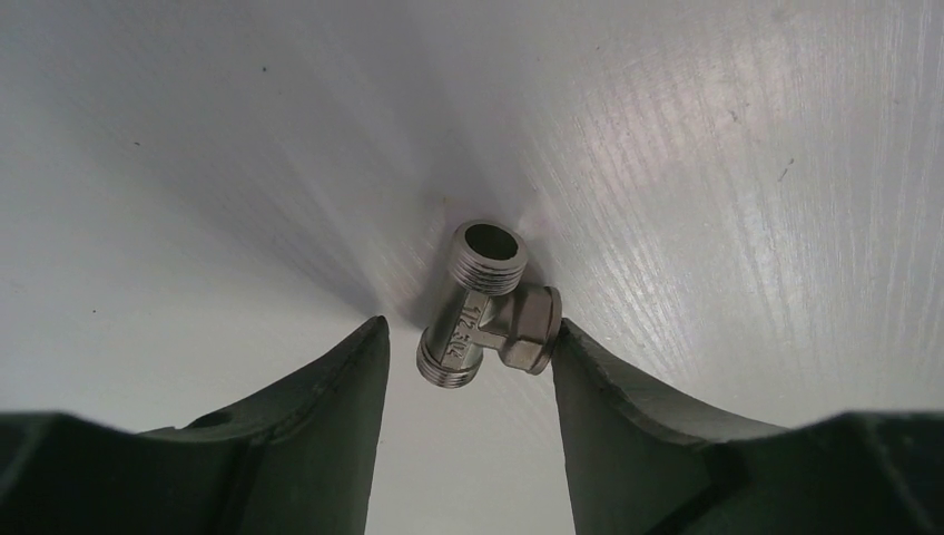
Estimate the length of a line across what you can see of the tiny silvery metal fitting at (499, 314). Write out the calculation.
Actual size: about 3.3 cm
Opposite edges: (439, 295), (556, 333)
Apparent size = sqrt((556 - 439)^2 + (333 - 295)^2) = 123 px
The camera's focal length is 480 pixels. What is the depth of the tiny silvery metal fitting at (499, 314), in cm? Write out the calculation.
Distance from the camera = focal length * actual size / apparent size = 480 * 3.3 / 123 = 12.9 cm
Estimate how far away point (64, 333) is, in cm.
15.3
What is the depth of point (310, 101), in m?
0.104
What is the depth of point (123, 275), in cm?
13.7
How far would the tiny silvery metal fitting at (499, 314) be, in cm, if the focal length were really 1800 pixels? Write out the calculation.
Distance from the camera = focal length * actual size / apparent size = 1800 * 3.3 / 123 = 48.3 cm
